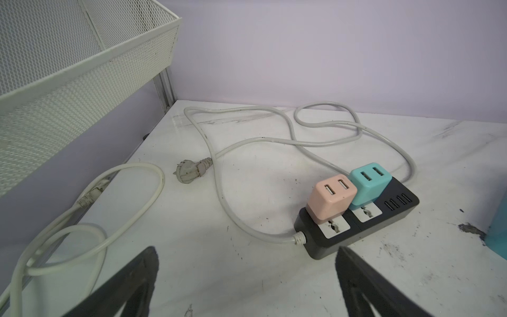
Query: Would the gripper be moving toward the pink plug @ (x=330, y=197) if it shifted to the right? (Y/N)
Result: Y
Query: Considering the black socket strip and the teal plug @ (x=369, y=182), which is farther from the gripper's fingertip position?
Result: The black socket strip
